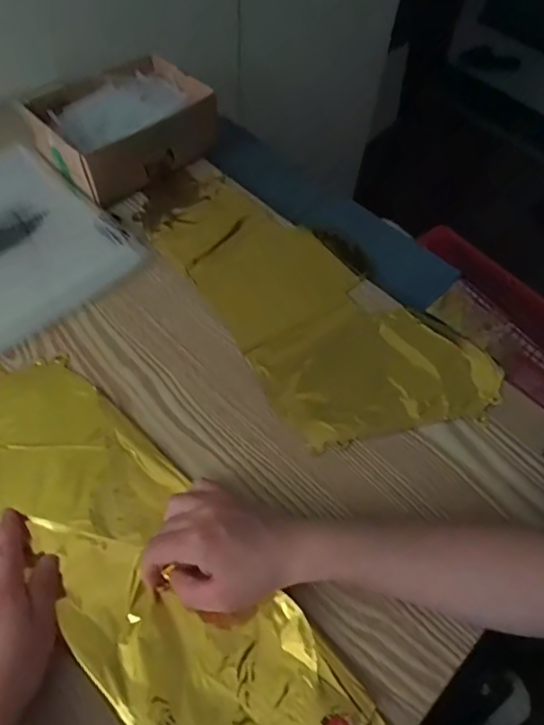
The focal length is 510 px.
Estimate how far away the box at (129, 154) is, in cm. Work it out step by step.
Opposite edges: (47, 161), (211, 89)
Physical size ≈ 21.4 cm
Apparent size = sqrt((211 - 47)^2 + (161 - 89)^2) = 179 px
Distance from the camera = focal length * physical size / apparent size = 510 * 21.4 / 179 = 61.0 cm
